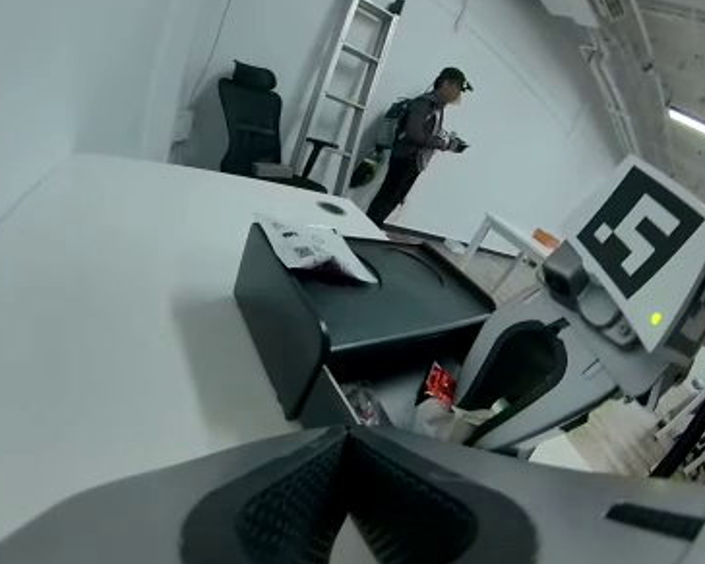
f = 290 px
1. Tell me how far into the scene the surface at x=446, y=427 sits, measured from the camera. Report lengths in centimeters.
18.7 centimeters
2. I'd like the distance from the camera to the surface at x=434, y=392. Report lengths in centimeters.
25.3 centimeters
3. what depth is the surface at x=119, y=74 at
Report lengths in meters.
0.551 meters
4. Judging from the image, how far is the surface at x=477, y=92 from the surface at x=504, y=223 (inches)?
65.4 inches
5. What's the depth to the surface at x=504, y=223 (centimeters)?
188.7 centimeters
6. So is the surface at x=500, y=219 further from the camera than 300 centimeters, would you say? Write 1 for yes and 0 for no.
0
